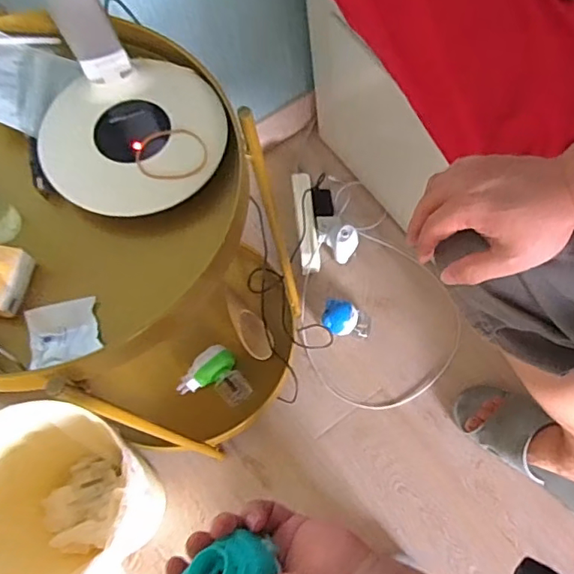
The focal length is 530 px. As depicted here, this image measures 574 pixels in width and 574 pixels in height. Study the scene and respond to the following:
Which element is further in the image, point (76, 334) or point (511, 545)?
point (511, 545)

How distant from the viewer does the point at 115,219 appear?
0.506 metres

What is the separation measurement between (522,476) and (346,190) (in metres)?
0.609

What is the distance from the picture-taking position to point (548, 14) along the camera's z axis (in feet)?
1.954

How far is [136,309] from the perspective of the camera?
0.652 m

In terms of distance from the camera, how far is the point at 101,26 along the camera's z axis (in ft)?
1.622

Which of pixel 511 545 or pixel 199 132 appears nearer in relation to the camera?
pixel 199 132

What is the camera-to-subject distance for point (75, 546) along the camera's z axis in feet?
2.573

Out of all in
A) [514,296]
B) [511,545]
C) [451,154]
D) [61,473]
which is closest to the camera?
[514,296]

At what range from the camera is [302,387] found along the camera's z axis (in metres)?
0.907

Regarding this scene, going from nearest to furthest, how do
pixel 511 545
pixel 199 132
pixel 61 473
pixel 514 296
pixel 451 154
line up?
pixel 514 296 → pixel 199 132 → pixel 451 154 → pixel 511 545 → pixel 61 473

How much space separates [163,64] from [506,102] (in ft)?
1.156

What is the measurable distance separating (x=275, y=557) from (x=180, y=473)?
602mm

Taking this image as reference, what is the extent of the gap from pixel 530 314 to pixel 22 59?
545 millimetres

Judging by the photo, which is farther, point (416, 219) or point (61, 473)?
point (61, 473)

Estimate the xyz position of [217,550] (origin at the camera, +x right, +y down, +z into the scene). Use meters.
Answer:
(-0.041, 0.162, 0.315)

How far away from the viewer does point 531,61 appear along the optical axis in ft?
1.922

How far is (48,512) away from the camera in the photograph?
806 millimetres

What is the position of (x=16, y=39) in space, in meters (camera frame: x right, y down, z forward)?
(-0.257, -0.235, 0.607)

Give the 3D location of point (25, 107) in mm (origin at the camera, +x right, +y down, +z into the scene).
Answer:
(-238, -161, 570)

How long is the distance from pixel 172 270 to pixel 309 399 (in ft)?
1.174

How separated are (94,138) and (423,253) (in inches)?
12.43

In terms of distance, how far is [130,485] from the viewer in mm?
649
